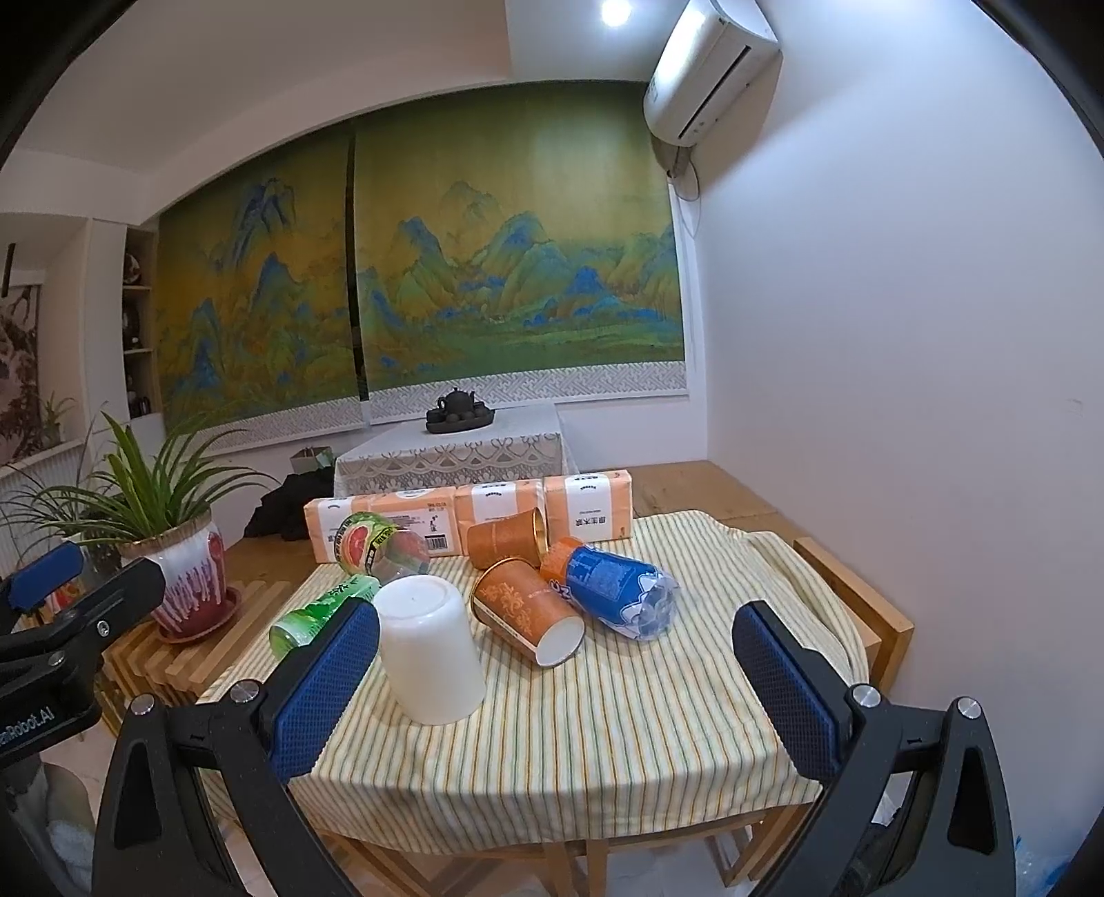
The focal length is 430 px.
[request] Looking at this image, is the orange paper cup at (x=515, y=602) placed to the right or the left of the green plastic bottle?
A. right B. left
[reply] A
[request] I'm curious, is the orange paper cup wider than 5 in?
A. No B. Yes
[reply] A
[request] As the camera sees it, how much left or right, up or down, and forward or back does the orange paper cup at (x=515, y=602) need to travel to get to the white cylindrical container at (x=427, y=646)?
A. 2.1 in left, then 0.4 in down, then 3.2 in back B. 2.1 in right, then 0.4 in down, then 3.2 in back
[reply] A
